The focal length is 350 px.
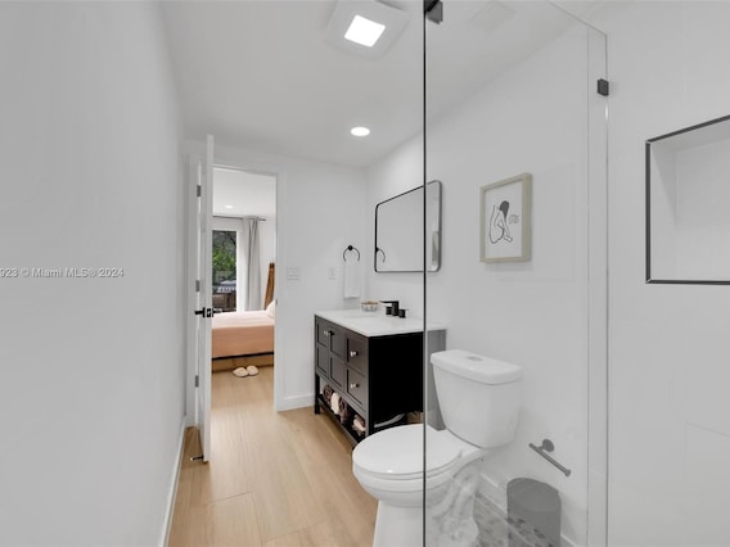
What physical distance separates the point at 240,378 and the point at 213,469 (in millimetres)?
1938

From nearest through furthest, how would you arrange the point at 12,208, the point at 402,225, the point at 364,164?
the point at 12,208 < the point at 402,225 < the point at 364,164

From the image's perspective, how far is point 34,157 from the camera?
49cm

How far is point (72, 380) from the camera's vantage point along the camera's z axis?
60 cm

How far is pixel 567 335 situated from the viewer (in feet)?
4.09

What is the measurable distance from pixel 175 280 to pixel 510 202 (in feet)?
6.13

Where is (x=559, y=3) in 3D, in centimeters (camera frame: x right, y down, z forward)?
(76, -105, 134)

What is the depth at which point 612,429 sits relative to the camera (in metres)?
1.27

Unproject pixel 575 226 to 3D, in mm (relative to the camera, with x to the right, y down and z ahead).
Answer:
(768, -171, 1262)

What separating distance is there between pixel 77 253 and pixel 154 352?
33.2 inches

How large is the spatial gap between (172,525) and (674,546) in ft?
6.61

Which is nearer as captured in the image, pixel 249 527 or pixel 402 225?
pixel 249 527

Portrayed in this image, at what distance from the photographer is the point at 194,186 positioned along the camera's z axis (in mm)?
2637

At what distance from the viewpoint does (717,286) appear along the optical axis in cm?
105

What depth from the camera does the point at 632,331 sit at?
122cm

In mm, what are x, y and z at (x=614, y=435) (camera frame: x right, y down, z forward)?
(921, 598, 1269)

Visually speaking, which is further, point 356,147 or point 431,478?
point 356,147

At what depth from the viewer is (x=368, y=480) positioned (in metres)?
1.37

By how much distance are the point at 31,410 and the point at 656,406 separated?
5.30 feet

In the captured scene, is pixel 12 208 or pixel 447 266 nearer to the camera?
pixel 12 208

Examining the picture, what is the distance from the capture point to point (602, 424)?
1286 mm

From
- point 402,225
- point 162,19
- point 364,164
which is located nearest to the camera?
point 162,19

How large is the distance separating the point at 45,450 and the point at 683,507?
167cm
